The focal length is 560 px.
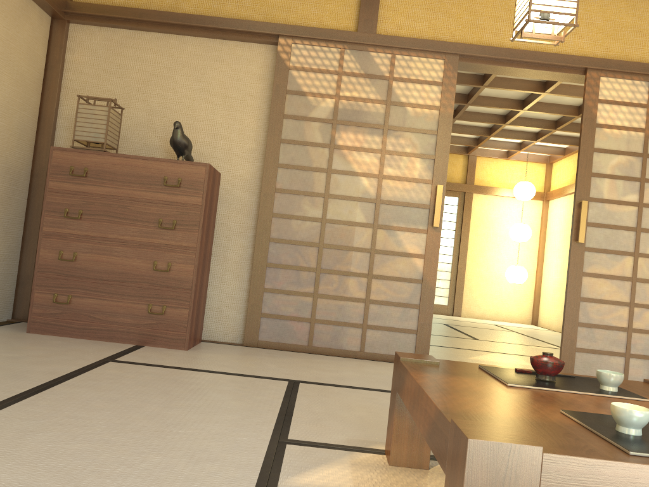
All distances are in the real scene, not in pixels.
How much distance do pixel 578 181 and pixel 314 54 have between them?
212 cm

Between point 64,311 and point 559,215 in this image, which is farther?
point 559,215

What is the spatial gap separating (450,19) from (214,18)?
176 centimetres

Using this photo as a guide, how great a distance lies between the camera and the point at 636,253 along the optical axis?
403 cm

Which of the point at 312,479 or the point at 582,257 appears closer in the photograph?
the point at 312,479

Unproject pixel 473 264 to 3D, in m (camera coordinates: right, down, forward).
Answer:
(2.67, 0.37, 10.04)

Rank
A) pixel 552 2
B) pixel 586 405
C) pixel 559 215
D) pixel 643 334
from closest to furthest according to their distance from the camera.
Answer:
1. pixel 586 405
2. pixel 552 2
3. pixel 643 334
4. pixel 559 215

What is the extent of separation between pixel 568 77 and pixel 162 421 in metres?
3.74

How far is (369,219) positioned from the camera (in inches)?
159

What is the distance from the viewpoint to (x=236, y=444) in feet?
6.10

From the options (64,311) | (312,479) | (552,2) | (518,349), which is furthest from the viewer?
(518,349)

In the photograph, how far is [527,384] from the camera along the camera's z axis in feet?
5.23

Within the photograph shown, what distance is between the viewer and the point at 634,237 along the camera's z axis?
4042mm

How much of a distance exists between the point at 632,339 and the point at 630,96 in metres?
1.76

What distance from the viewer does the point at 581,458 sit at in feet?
3.16

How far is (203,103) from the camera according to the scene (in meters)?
4.19

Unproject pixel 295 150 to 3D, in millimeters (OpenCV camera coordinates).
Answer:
(-213, -672, 4068)

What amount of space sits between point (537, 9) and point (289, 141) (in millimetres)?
1988

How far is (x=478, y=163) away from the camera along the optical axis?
33.2ft

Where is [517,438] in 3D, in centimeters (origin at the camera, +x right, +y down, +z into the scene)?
(34, 35, 100)

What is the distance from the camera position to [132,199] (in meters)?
3.57

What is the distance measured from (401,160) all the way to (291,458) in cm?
270
